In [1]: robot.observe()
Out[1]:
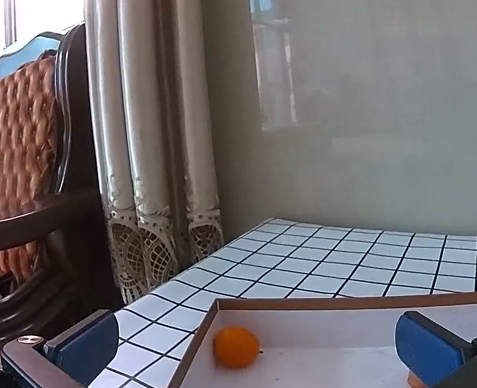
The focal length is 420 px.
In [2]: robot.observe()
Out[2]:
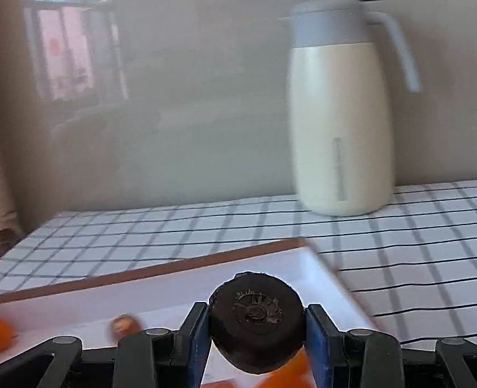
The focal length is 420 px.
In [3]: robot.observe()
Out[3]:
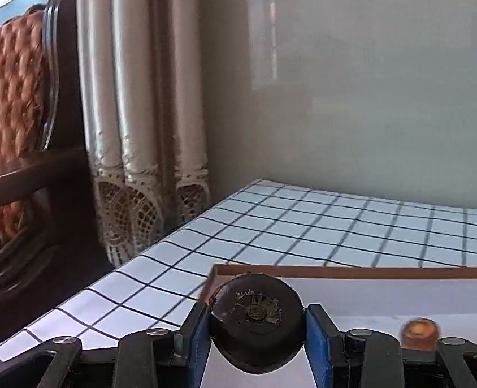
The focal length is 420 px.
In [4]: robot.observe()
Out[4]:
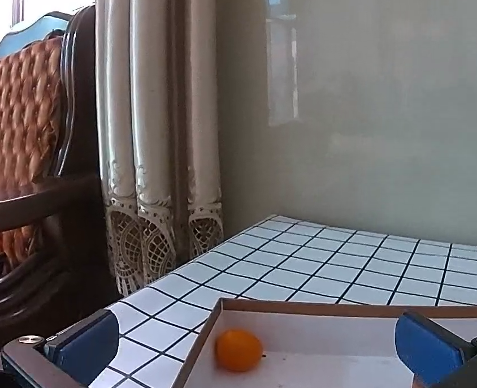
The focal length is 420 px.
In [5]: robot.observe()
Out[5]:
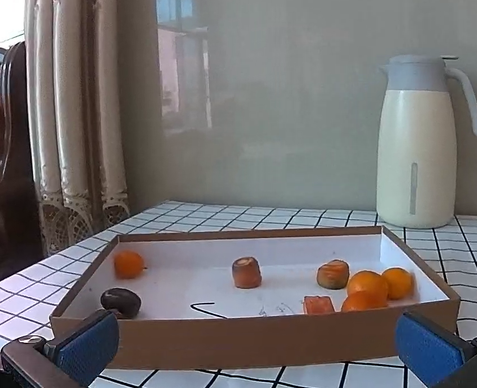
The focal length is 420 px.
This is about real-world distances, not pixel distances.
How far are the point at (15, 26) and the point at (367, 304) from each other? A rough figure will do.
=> 126 centimetres
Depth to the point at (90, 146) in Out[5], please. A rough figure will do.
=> 83 centimetres
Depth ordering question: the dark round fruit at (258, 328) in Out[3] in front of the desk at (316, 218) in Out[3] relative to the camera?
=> yes
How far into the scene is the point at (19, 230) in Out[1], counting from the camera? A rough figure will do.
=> 61 centimetres
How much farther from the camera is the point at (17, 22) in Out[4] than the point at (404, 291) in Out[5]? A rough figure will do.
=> 81 centimetres
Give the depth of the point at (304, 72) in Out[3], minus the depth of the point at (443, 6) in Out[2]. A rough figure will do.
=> 11 centimetres
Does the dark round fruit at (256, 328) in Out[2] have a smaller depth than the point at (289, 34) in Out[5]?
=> yes
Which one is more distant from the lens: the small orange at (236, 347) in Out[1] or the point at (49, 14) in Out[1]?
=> the point at (49, 14) in Out[1]
